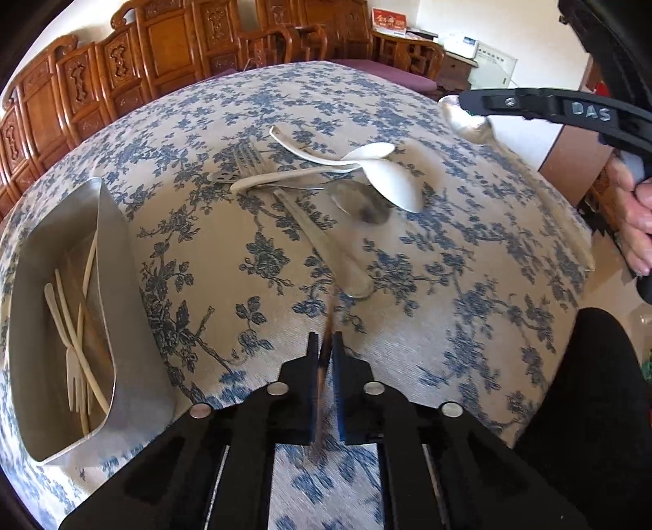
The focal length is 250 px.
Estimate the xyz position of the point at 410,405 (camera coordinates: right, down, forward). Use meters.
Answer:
(0.027, 0.041, 0.070)

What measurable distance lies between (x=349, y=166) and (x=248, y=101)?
10.41 inches

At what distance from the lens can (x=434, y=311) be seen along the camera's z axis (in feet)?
0.49

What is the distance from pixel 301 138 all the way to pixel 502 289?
0.824 ft

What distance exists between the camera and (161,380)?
0.10 m

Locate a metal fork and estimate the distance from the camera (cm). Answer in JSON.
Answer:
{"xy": [285, 196], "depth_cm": 19.4}

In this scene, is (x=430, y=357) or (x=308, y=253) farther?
(x=308, y=253)

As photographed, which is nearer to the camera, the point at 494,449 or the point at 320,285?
the point at 494,449

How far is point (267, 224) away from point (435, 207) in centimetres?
14.3

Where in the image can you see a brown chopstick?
[326, 348]

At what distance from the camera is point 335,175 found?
0.21 metres

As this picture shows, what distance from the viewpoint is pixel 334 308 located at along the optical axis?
148mm

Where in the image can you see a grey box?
(104, 261)

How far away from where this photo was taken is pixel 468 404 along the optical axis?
0.12 metres

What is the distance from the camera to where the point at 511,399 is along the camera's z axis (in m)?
0.12

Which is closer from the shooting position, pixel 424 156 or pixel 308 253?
pixel 308 253

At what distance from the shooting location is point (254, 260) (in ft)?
0.53

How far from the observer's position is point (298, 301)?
14.9 cm

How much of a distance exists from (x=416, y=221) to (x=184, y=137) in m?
0.31

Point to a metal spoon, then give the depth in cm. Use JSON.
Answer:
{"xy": [465, 116], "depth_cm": 12.2}

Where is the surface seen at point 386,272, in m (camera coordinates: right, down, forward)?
(0.040, -0.003, 0.163)
